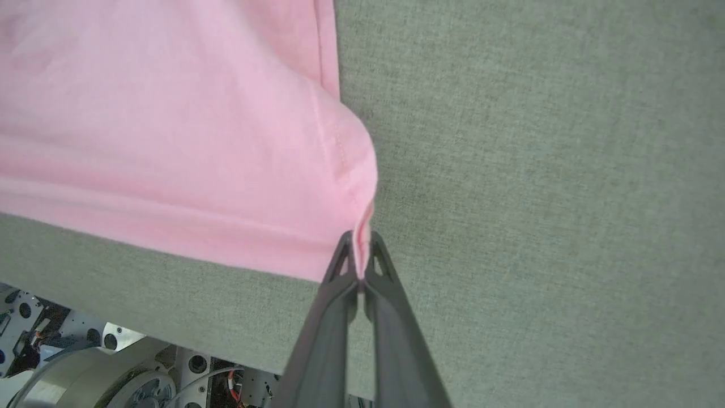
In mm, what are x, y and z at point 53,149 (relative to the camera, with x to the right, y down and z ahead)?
(-161, -28, 139)

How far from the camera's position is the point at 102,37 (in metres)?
0.133

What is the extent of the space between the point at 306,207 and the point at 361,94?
6.0 cm

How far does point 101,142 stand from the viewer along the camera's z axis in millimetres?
138

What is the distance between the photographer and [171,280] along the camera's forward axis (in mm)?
148

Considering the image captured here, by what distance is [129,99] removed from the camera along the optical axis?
136 mm

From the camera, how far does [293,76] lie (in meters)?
0.129

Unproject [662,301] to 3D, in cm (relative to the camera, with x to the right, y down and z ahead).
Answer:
(15.7, 5.2, 13.8)

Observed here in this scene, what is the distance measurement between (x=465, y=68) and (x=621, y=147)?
8.5 centimetres

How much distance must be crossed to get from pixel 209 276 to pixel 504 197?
0.507 feet

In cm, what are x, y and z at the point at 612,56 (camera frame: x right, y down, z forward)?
(12.1, -7.0, 12.8)

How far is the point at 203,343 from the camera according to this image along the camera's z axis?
0.151m

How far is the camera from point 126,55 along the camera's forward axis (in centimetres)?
13.4

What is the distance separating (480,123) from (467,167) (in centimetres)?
2.2

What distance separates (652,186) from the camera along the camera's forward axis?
5.17 inches

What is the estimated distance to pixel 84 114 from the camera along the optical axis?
0.137 metres

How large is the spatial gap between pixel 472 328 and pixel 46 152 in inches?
9.52

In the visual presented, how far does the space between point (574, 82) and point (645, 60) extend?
0.039 metres
